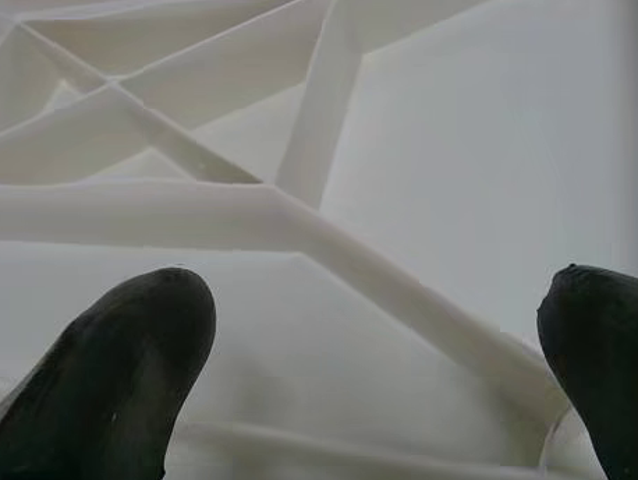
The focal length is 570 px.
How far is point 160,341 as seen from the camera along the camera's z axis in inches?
3.12

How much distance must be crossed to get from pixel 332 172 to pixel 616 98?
0.299 feet

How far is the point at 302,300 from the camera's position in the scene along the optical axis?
15.6cm

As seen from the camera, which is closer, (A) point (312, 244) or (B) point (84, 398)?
(B) point (84, 398)

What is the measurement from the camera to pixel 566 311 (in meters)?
0.090

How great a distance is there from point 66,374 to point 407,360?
0.089 meters

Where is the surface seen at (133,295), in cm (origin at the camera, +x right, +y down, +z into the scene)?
(-2.8, 0.8, 8.5)

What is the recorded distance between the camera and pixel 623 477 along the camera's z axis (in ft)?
0.245

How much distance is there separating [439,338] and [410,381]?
0.51 inches

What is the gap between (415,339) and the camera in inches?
5.55

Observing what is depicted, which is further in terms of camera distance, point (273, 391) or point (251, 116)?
point (251, 116)

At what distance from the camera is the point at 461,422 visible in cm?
12.4

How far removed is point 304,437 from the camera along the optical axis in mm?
129

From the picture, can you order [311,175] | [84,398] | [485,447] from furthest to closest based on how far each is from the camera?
1. [311,175]
2. [485,447]
3. [84,398]

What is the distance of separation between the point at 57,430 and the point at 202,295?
0.039 meters

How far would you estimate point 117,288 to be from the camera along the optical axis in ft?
0.312

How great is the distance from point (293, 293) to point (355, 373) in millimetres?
31

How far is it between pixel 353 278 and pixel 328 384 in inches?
1.23

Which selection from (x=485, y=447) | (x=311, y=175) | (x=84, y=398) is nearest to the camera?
(x=84, y=398)

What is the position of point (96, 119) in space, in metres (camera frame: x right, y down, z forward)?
(-0.085, -0.046, 0.219)

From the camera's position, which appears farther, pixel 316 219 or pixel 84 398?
pixel 316 219

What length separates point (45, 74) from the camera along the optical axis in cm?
26.7

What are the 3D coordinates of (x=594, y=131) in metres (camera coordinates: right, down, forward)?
(0.082, -0.032, 0.170)
